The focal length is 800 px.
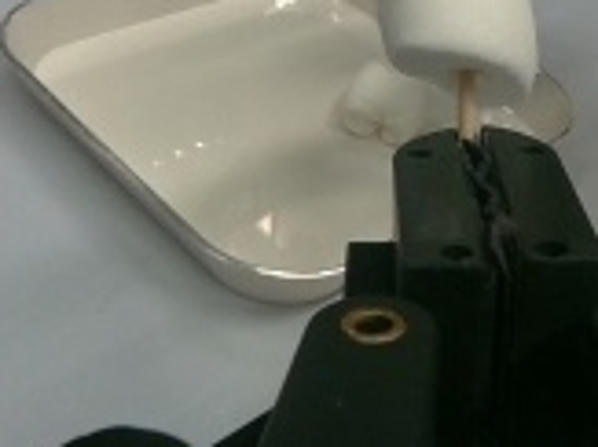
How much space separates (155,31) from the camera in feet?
0.961

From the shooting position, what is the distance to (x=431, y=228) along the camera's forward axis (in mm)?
85

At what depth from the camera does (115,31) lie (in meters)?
0.288

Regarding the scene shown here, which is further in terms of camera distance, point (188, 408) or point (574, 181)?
point (574, 181)

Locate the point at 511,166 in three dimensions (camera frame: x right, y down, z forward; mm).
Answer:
(26, -7, 95)

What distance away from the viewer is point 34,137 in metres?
0.248

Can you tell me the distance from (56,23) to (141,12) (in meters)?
0.032

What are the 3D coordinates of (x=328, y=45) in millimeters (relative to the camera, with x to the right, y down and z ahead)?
(12, -68, 302)

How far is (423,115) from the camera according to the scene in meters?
0.268

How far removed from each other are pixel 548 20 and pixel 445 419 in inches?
12.07

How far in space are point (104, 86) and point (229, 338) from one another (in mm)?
107

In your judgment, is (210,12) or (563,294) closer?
(563,294)

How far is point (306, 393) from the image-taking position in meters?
0.065

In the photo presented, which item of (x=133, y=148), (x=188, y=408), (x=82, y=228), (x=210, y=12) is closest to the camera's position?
(x=188, y=408)

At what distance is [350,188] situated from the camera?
0.246 meters

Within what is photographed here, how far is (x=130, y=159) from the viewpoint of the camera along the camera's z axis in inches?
9.57

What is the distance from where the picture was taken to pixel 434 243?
8.3cm

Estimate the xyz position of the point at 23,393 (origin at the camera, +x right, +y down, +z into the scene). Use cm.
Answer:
(-6.0, 3.8, 18.7)

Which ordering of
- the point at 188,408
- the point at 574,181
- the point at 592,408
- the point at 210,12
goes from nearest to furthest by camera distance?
the point at 592,408, the point at 188,408, the point at 574,181, the point at 210,12

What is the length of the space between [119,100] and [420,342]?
20.9 centimetres

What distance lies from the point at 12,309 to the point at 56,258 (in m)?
0.018

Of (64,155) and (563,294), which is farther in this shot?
(64,155)

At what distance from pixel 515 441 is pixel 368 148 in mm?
187
